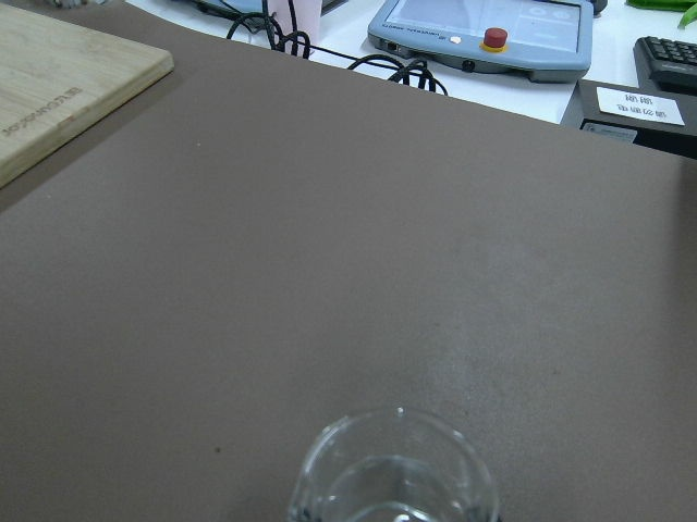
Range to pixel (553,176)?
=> 37.0 centimetres.
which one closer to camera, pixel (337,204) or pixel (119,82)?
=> Pixel (337,204).
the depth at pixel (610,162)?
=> 38.3 centimetres.
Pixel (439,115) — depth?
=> 41.6 centimetres.
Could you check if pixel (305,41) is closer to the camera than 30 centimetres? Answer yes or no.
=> No.
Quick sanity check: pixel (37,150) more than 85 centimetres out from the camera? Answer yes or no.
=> No.
